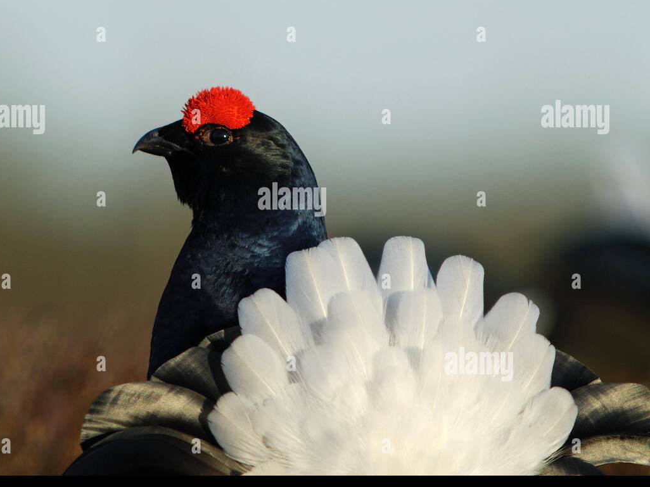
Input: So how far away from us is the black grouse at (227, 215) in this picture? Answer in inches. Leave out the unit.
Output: 17.6
